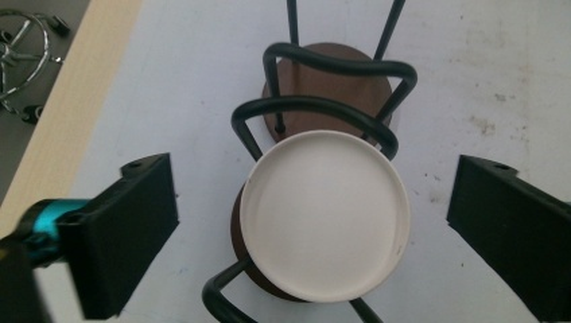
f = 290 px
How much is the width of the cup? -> My estimate is 5.5cm.
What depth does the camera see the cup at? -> 9.8cm, roughly.
